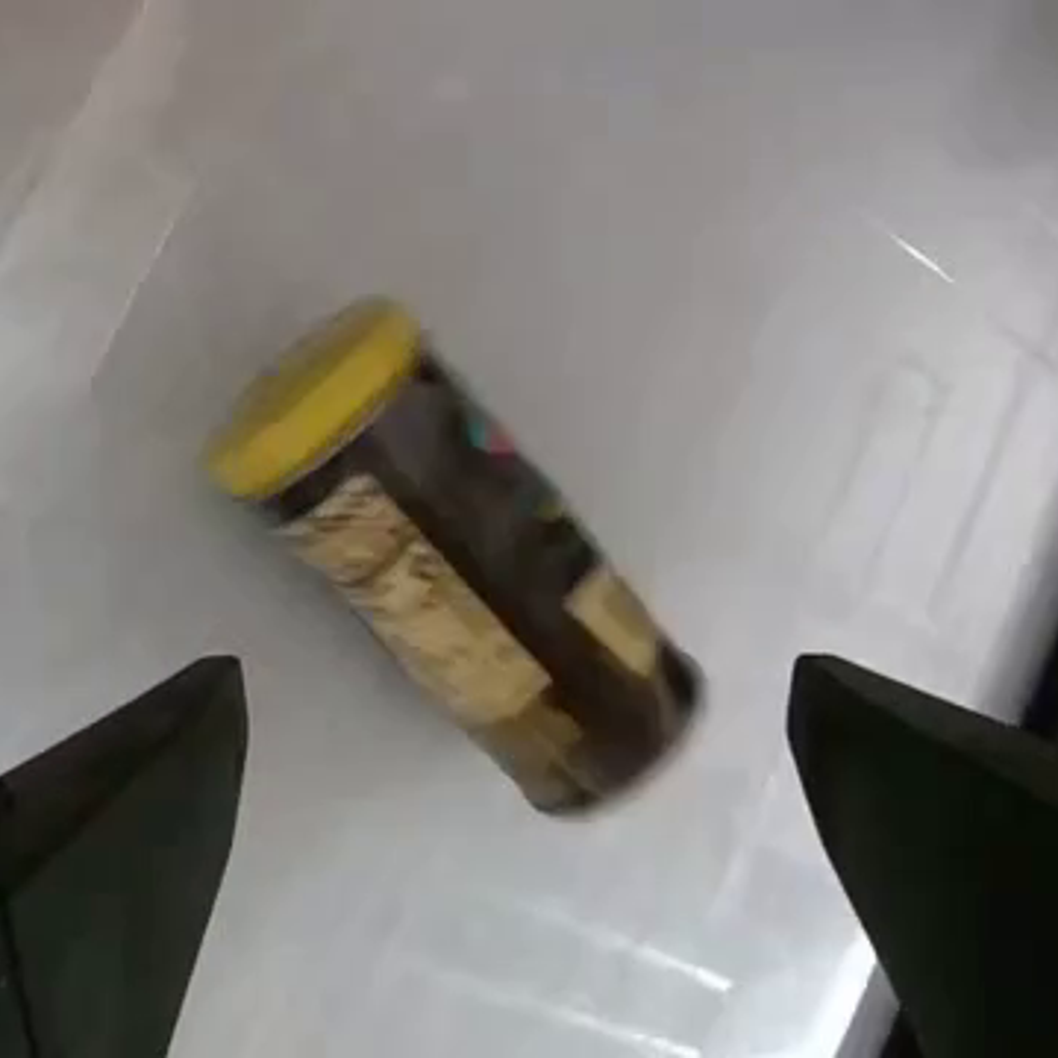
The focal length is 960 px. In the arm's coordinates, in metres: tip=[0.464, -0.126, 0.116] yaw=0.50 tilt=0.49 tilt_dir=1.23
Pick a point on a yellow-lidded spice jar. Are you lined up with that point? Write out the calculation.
Yellow-lidded spice jar: pixel (392, 483)
Spot straight below the gripper: (288, 595)
Error right in the picture ~ 0.004 m
Error up in the picture ~ 0.024 m
Picture right, in the arm's axes = (cos(yaw), sin(yaw)) = (cos(0.50), sin(0.50)) = (0.878, 0.479)
Picture up, in the arm's axes = (-sin(yaw), cos(yaw)) = (-0.479, 0.878)
Move = error right * picture right + error up * picture up = 0.004 * (0.878, 0.479) + 0.024 * (-0.479, 0.878) = (-0.008, 0.023) m
Goal = tip + move = (0.464, -0.126) + (-0.008, 0.023) = (0.456, -0.103) m
Length of the move = sqrt((-0.008)**2 + 0.023**2) = 0.024 m
Lined up (within 0.02 m)? 0.024 >= 0.02, so no
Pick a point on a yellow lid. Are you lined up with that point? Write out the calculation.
Yellow lid: pixel (339, 371)
Spot straight below the gripper: (288, 595)
Error right in the picture ~ -0.004 m
Error up in the picture ~ 0.043 m
Picture right, in the arm's axes = (cos(yaw), sin(yaw)) = (cos(0.50), sin(0.50)) = (0.878, 0.479)
Picture up, in the arm's axes = (-sin(yaw), cos(yaw)) = (-0.479, 0.878)
Move = error right * picture right + error up * picture up = -0.004 * (0.878, 0.479) + 0.043 * (-0.479, 0.878) = (-0.024, 0.036) m
Goal = tip + move = (0.464, -0.126) + (-0.024, 0.036) = (0.440, -0.090) m
Length of the move = sqrt((-0.024)**2 + 0.036**2) = 0.043 m
Lined up (within 0.02 m)? 0.043 >= 0.02, so no
